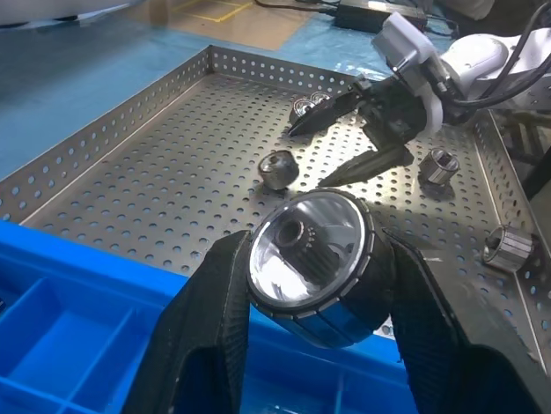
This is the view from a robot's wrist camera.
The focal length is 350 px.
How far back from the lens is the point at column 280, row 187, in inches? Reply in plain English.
Depth: 12.8 inches.
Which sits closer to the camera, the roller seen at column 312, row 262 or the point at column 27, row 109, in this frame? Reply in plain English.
The roller seen at column 312, row 262 is nearer the lens.
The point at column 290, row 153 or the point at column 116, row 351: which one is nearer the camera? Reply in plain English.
The point at column 116, row 351 sits closer.
